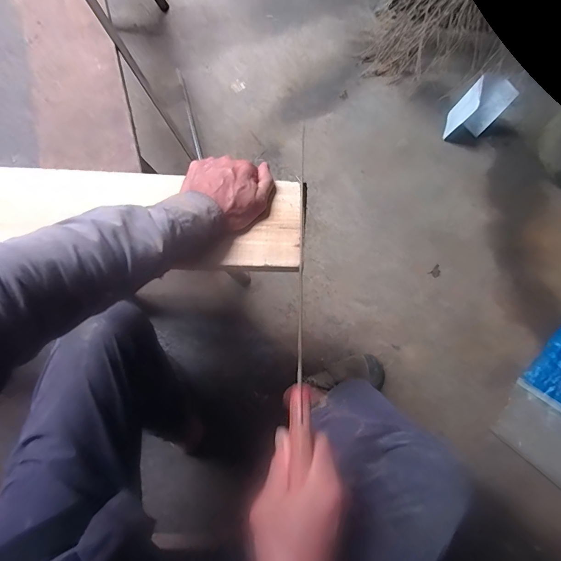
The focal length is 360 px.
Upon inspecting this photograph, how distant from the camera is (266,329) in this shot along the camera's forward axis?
88.8cm

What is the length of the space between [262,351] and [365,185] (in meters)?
0.54

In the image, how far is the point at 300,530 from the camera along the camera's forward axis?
0.915 ft

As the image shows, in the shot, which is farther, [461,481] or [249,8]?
[249,8]

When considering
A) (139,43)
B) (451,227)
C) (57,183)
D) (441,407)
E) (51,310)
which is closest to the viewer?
(51,310)

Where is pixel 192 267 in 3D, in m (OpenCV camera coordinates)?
(-0.106, -0.016, 0.432)

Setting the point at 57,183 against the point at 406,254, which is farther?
the point at 406,254

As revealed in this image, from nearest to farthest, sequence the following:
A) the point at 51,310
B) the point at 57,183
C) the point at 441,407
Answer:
the point at 51,310, the point at 57,183, the point at 441,407

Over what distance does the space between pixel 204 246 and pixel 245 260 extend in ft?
0.18

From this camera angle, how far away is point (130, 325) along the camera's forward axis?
1.494 ft

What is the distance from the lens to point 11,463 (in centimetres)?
40.2

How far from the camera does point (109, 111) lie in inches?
20.59

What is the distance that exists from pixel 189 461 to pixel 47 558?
46.2 centimetres

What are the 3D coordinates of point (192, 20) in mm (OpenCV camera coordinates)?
(-287, -847, 1176)

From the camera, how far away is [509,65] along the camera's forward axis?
94.5 centimetres

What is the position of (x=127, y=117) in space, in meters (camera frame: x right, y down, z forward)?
(-0.224, -0.239, 0.528)

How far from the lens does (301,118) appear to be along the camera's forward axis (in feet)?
3.42

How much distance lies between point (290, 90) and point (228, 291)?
62.6 cm

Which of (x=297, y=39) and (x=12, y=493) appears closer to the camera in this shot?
(x=12, y=493)

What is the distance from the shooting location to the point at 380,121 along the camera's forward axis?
1040 mm

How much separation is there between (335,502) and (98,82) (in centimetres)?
61.4

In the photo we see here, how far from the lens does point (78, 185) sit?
1.541 feet

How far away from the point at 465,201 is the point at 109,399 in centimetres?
93.6
